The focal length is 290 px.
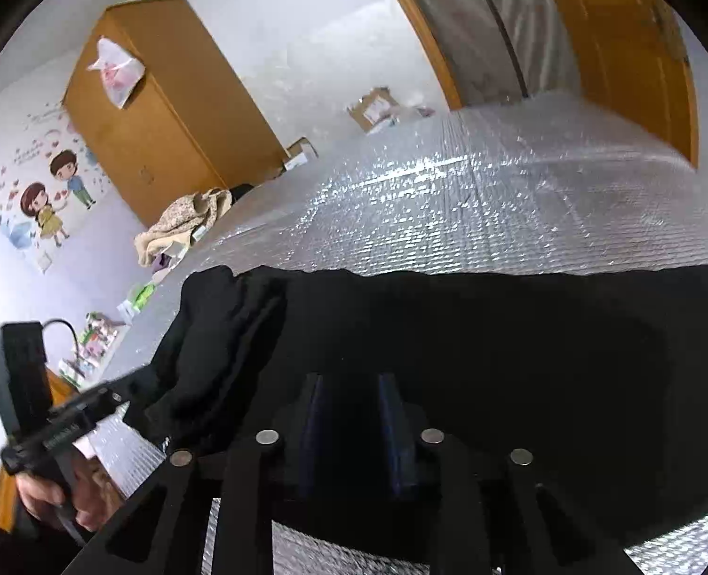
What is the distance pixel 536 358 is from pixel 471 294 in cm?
5.3

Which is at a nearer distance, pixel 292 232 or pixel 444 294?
pixel 444 294

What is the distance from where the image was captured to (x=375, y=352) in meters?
0.15

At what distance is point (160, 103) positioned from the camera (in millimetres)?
865

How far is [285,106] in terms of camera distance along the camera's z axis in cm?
135.7

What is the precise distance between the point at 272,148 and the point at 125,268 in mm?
1131

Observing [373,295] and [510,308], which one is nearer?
[510,308]

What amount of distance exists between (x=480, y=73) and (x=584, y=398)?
1.71m

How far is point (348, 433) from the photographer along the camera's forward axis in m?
0.13

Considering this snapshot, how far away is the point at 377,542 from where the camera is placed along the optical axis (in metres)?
0.09

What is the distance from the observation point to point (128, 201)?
4.394ft

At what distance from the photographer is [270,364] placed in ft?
0.61

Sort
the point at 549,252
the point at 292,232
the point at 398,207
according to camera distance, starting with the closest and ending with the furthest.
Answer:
the point at 549,252 < the point at 398,207 < the point at 292,232

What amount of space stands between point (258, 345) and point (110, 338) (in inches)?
52.73

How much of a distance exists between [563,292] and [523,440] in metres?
0.08

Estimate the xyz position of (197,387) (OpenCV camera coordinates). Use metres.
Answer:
(-0.105, 0.065, 0.165)

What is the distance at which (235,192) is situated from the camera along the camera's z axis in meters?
1.01

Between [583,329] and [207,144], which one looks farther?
[207,144]

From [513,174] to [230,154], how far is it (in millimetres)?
1324

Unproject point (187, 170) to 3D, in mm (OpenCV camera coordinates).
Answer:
(-768, -557, 1114)

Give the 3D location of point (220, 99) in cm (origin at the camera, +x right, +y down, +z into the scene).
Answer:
(-66.8, -96.2, 113.3)

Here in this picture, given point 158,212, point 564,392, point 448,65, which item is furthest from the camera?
point 158,212

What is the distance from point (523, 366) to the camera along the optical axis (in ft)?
0.37
